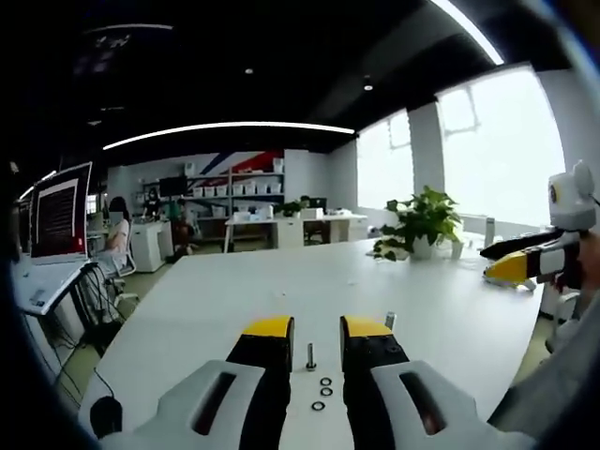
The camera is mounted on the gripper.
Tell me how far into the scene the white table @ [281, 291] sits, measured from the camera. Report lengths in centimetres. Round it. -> 58 cm
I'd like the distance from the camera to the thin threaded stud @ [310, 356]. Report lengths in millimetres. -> 263 mm
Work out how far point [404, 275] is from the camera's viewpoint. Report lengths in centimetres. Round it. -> 67 cm
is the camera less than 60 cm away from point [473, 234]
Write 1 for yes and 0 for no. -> 0
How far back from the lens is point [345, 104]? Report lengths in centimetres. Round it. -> 335 cm
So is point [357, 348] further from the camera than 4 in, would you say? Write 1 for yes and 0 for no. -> 0
